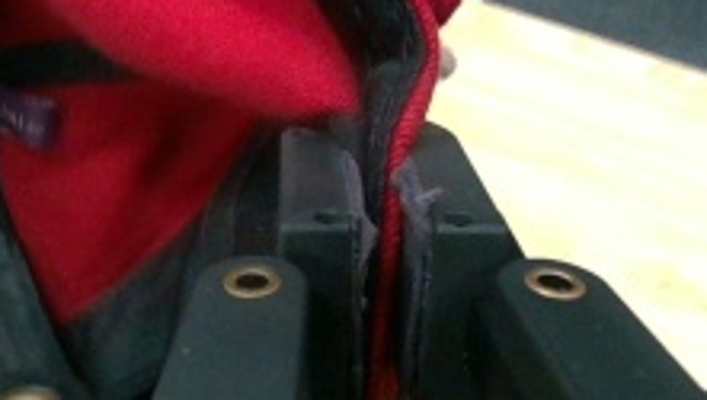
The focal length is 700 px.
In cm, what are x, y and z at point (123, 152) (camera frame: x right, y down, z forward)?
(-5.4, -1.1, 16.0)

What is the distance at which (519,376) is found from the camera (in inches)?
2.71

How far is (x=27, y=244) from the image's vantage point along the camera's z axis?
0.521 feet

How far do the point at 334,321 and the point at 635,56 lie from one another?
446 mm

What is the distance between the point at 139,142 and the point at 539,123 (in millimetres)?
305

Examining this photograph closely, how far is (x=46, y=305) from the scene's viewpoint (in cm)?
16.0

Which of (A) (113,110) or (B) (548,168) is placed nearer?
(A) (113,110)

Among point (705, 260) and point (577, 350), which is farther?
point (705, 260)

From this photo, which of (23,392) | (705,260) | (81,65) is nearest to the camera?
(23,392)

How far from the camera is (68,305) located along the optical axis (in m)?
0.16

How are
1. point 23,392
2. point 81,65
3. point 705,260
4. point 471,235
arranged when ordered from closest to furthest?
point 23,392 < point 471,235 < point 81,65 < point 705,260

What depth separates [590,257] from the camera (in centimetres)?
35.6

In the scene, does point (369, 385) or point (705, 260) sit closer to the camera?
point (369, 385)

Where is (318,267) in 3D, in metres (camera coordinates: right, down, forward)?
(-0.004, 0.007, 0.080)

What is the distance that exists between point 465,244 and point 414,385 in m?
0.02

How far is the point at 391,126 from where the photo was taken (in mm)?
97

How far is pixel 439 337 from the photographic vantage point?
83 millimetres

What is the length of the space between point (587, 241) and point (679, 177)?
80 millimetres

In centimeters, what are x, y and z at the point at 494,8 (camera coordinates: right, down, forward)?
(9.9, -13.6, 49.3)

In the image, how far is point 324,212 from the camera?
0.270ft

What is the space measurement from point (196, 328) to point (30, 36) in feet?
0.36

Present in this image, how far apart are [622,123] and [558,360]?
0.39 meters

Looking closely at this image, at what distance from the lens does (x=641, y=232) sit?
0.37m
